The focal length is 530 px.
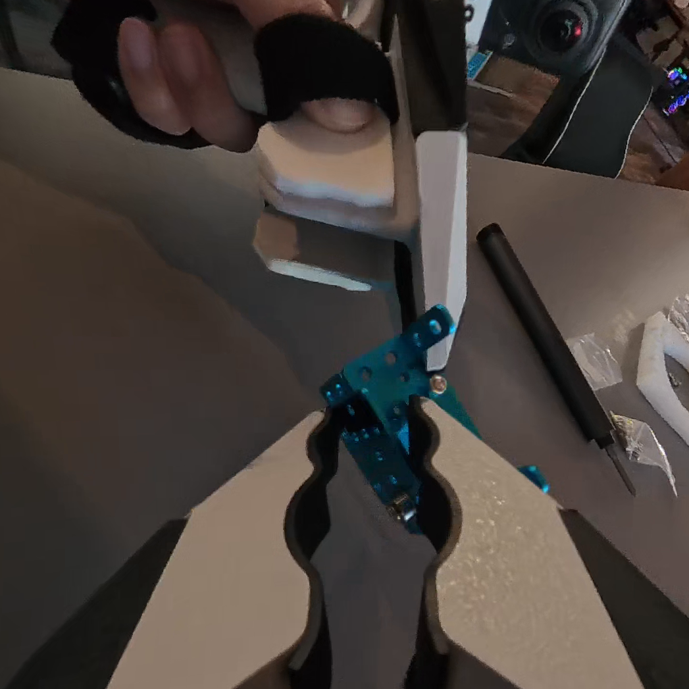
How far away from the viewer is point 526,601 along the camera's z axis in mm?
70

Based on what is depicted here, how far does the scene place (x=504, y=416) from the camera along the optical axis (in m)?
0.274

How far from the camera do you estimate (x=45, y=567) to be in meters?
0.132

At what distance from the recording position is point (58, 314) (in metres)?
0.179

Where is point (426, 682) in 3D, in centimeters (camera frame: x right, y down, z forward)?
(2.8, 11.7, 16.1)

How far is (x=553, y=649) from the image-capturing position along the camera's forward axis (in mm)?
62

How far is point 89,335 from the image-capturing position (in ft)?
0.589

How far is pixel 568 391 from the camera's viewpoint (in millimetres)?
310

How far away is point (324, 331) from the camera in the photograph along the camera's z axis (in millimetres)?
240

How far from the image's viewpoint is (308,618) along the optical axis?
6.9cm

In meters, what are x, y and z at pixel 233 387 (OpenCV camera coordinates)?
(-0.040, 0.018, 0.196)
